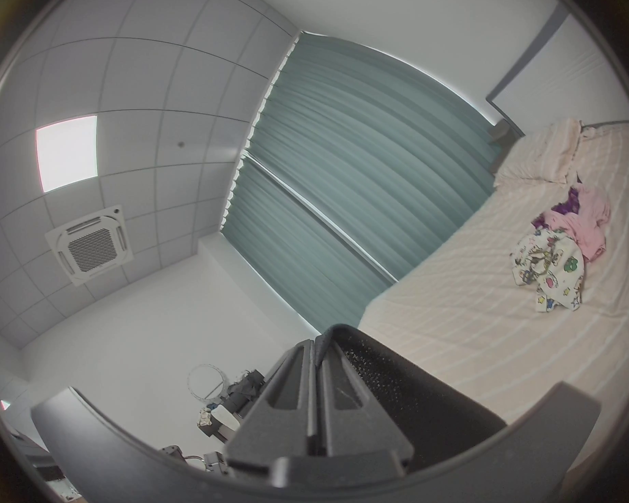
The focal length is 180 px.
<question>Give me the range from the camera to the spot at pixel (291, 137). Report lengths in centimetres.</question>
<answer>181.8 cm</answer>
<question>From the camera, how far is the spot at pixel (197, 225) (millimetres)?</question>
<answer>2537 mm</answer>
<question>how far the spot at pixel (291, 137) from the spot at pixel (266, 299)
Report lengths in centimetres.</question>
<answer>232.4 cm</answer>
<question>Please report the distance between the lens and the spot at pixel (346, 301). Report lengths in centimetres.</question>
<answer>229.1 cm</answer>
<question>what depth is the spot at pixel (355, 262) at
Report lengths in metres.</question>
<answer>2.015 m</answer>
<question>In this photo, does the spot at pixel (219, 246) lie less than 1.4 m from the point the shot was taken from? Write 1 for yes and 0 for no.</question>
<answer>0</answer>
